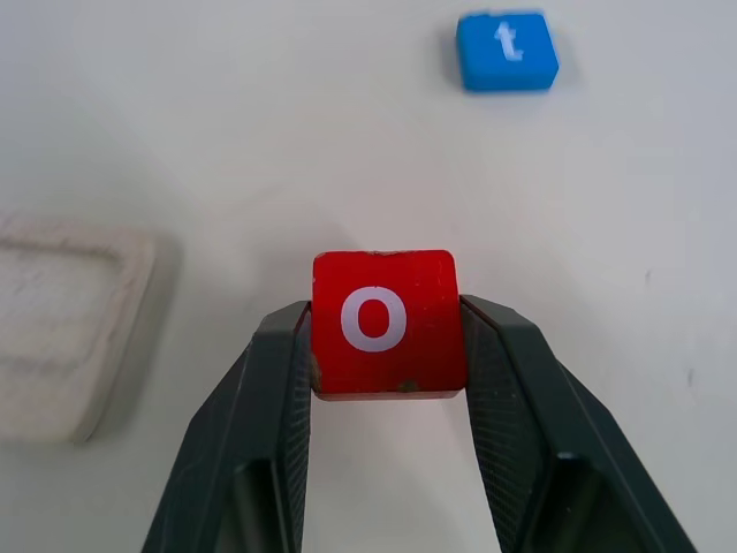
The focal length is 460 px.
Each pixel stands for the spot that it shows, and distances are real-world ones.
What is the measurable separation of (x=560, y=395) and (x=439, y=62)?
0.146m

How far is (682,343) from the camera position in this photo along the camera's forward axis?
126mm

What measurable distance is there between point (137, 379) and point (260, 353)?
7.2 cm

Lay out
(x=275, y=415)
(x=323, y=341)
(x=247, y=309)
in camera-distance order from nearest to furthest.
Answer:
(x=275, y=415) → (x=323, y=341) → (x=247, y=309)

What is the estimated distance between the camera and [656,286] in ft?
0.436

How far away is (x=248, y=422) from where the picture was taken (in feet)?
0.201

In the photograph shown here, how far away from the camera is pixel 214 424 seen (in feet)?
0.207

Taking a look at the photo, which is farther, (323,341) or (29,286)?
(29,286)

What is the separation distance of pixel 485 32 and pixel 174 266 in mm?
136

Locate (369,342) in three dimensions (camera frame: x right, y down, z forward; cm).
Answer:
(0.2, 1.4, 9.4)

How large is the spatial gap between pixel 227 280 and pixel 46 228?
6.3cm

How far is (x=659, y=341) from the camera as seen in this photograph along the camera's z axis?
127 mm

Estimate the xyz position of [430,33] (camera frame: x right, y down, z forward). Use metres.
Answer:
(0.027, -0.095, 0.177)

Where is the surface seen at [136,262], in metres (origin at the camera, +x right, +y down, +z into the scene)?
(-0.069, -0.004, 0.139)

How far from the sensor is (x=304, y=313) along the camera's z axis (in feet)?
0.303

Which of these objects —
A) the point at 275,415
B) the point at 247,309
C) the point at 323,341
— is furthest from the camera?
the point at 247,309

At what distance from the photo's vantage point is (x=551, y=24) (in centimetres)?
17.7

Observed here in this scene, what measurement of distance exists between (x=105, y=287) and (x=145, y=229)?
22mm

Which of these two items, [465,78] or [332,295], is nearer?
[332,295]

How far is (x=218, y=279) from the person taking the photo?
0.137 meters

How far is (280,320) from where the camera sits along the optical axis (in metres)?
0.086

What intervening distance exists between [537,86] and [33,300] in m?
0.180

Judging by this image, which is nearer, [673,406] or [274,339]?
[274,339]
